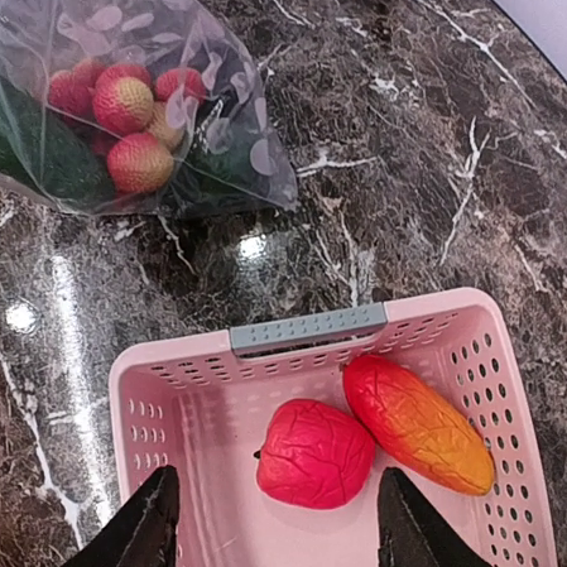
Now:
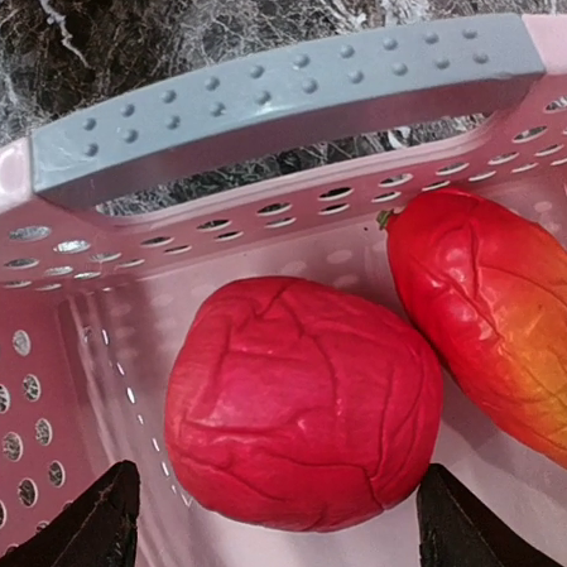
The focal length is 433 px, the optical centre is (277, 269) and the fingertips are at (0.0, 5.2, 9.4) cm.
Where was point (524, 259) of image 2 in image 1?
[395, 380]
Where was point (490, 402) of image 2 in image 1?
[385, 439]
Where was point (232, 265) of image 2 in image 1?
[268, 386]
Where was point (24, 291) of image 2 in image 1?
[170, 386]
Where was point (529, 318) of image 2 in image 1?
[397, 402]
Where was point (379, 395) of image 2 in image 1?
[347, 442]
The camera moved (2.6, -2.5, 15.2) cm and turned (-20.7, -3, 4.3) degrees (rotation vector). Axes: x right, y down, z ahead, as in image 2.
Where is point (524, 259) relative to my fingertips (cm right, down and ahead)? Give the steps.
Match in image 1: (395, 380)
Lens distortion: too large to triangulate
Depth ≈ 8.6 cm
Right of the camera ≈ 5.5 cm
Down from the camera ≈ -0.2 cm
Offset = (right, down, depth) - fingertips = (5.5, -0.2, 8.6) - (0.0, 5.2, 9.4) = (5.5, -5.4, -0.8) cm
Between the fingers? no
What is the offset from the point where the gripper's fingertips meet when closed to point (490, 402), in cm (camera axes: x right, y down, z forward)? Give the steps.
Match in image 1: (385, 439)
Lens distortion: too large to triangulate
Depth ≈ 9.1 cm
Right of the camera ≈ 5.0 cm
Down from the camera ≈ 3.1 cm
Offset = (right, down, depth) - fingertips = (5.0, 3.1, 9.1) - (0.0, 5.2, 9.4) = (5.0, -2.1, -0.3) cm
Between the fingers? no
